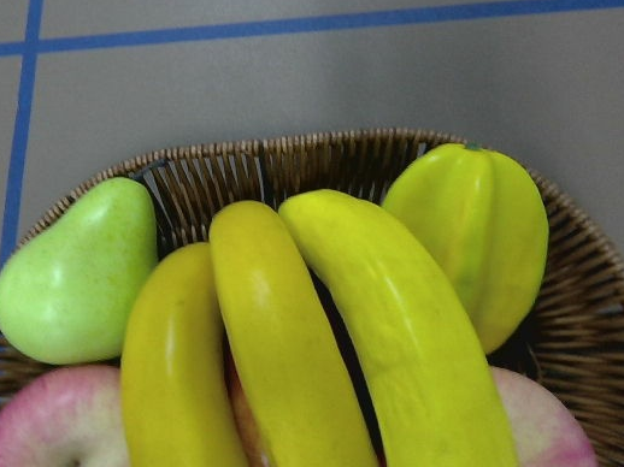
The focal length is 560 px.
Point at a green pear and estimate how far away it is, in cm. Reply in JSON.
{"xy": [66, 291], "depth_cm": 23.5}
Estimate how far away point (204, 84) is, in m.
0.339
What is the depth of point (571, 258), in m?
0.258
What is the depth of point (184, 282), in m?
0.234
